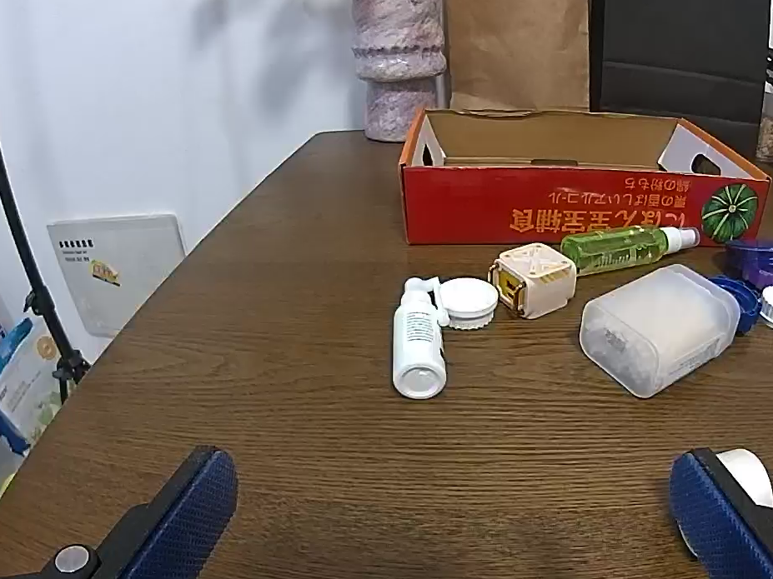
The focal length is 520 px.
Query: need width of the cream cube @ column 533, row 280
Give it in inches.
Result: 2.2 in
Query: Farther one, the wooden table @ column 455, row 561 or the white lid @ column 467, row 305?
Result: The white lid
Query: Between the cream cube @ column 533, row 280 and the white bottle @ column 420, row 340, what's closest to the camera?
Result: The white bottle
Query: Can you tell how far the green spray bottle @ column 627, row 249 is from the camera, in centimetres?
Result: 37.5 cm
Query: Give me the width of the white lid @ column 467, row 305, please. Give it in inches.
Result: 1.4 in
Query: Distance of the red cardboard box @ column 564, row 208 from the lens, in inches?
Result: 16.0 in
